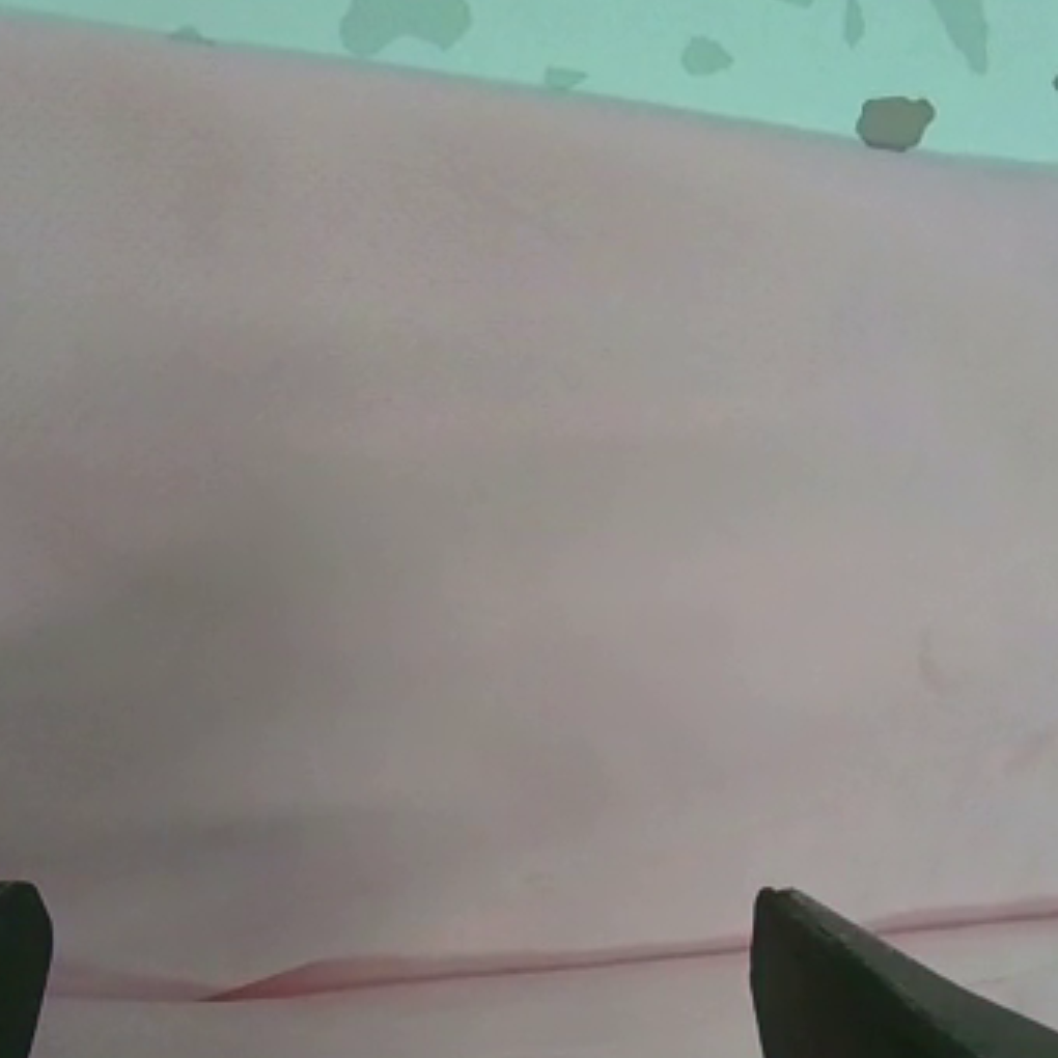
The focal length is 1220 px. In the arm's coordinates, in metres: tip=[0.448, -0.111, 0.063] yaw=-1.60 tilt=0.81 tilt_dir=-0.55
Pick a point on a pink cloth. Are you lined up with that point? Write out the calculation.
Pink cloth: at (374, 530)
Where the gripper would land if lowered straight down: (256, 817)
Offset right in the picture ≈ 0.021 m
Offset up in the picture ≈ 0.045 m
Picture right, in the arm's axes = (cos(yaw), sin(yaw)) = (cos(-1.60), sin(-1.60)) = (-0.029, -1.000)
Picture up, in the arm's axes = (-sin(yaw), cos(yaw)) = (1.000, -0.029)
Move = offset right × picture right + offset up × picture up = 0.021 × (-0.029, -1.000) + 0.045 × (1.000, -0.029) = (0.044, -0.022) m
New position = tip + move = (0.448, -0.111) + (0.044, -0.022) = (0.492, -0.133) m
Length of the move = √(0.044² + (-0.022)²) = 0.049 m
Lined up (within 0.02 m)? 0.049 ≥ 0.02, so no
